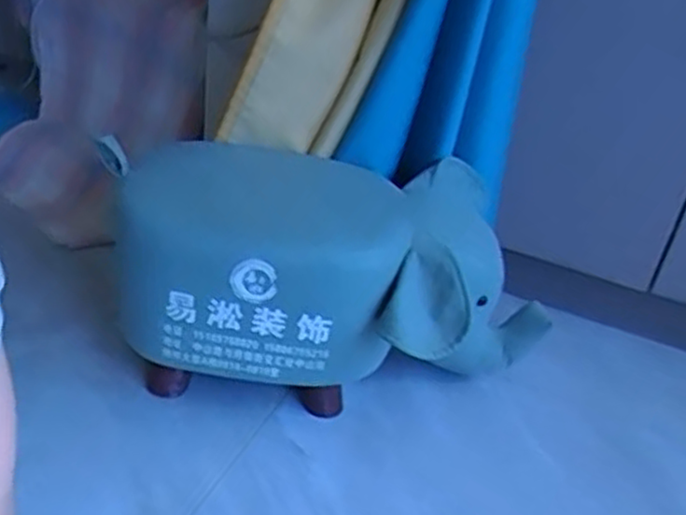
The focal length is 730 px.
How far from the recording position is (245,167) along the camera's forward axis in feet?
2.71

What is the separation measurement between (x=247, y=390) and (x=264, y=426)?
0.05m

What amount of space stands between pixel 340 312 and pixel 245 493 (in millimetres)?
202

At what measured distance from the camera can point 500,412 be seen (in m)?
0.86

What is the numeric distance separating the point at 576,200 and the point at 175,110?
28.38 inches

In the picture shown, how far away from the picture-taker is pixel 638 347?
100.9 cm

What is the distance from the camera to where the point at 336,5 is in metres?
0.76

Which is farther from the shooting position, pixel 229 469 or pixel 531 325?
pixel 531 325

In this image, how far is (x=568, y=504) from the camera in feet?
2.47

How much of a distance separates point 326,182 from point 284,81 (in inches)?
4.90

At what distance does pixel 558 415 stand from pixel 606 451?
68 millimetres

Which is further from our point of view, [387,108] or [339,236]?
[387,108]

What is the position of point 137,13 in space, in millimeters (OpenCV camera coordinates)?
(-304, -359, 1085)

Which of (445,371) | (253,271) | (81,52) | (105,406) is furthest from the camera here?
(81,52)

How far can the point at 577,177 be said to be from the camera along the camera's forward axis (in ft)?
4.10

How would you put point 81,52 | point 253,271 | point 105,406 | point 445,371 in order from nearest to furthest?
point 253,271 < point 105,406 < point 445,371 < point 81,52

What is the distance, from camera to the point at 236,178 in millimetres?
795

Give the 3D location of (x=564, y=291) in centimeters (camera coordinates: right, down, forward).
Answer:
(31.9, 4.9, 106.2)

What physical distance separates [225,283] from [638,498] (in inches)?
19.19

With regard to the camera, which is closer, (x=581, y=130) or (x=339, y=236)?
(x=339, y=236)

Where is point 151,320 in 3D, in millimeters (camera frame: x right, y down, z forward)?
(-192, 63, 725)

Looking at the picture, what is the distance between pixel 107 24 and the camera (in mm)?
1096

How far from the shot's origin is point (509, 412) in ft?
2.84
